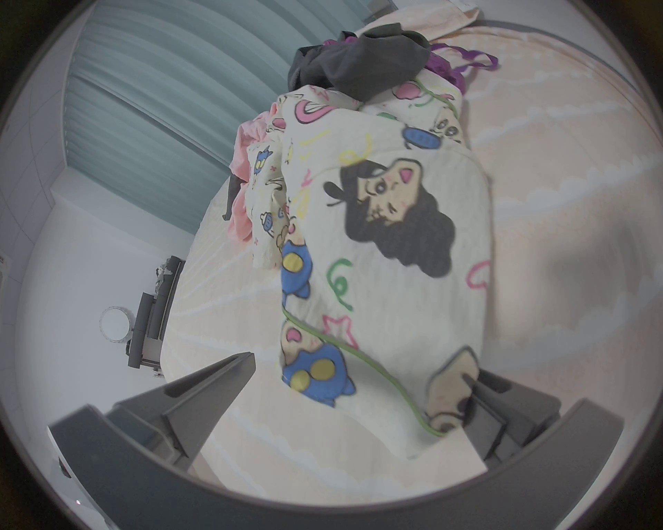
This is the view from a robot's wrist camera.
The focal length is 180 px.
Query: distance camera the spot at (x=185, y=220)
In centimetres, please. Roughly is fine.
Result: 207cm
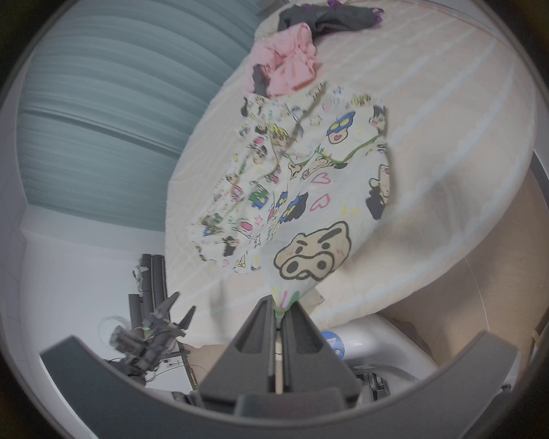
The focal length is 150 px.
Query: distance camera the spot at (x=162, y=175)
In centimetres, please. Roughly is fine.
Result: 151cm
